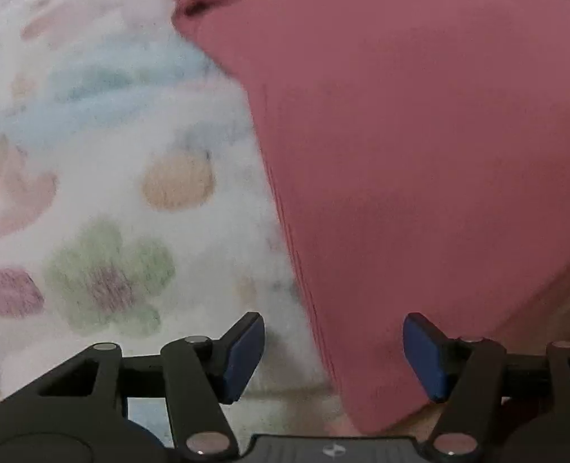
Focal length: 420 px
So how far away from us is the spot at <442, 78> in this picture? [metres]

0.218 m

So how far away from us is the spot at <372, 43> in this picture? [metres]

0.244 m

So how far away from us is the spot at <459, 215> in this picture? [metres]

0.178 m

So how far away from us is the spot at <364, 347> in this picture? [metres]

0.159 m

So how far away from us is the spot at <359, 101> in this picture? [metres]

0.215 m

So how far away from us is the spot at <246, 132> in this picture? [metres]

0.211 m

